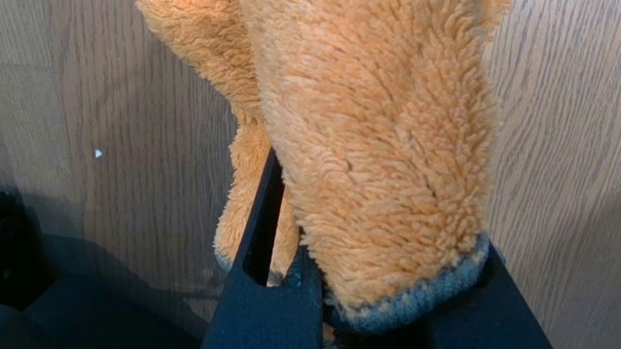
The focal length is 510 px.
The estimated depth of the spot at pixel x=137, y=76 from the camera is 44.2 centimetres.
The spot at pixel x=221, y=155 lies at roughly 47.4 centimetres from the camera.
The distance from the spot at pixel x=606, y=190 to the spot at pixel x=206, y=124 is 38.6 centimetres.
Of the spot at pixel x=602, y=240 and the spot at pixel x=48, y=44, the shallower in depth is the spot at pixel x=48, y=44.
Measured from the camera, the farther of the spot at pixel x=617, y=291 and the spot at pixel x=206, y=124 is the spot at pixel x=617, y=291.
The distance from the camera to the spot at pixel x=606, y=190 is 48.0 centimetres.
